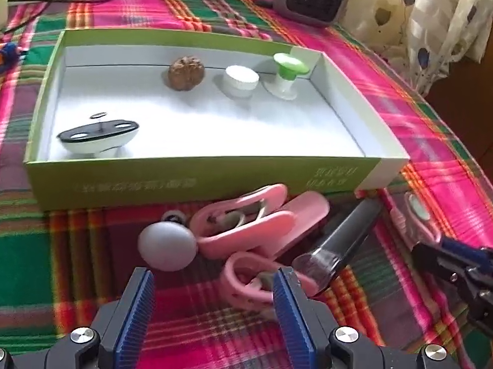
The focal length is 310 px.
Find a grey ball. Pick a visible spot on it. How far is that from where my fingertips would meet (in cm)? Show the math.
Where the fingertips would meet: pixel (212, 277), depth ≈ 13.1 cm
Grey ball: pixel (166, 245), depth ≈ 13.0 cm
Forward = object depth - fingertip depth = 13.0 - 13.1 = -0.1 cm
Right of the fingertips ≈ -2.0 cm
Down from the fingertips ≈ -1.4 cm
Straight-line distance = √(forward² + right² + down²) = √((-0.1)² + (-2.0)² + (-1.4)²) = 2.4 cm
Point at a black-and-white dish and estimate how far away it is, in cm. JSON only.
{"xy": [99, 136], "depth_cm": 14.6}
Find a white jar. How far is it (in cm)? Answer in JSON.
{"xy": [241, 79], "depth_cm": 22.7}
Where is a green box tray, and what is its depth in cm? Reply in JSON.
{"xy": [203, 176], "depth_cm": 15.2}
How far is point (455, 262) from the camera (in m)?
0.149
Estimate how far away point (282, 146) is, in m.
0.218
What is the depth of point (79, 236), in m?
0.143
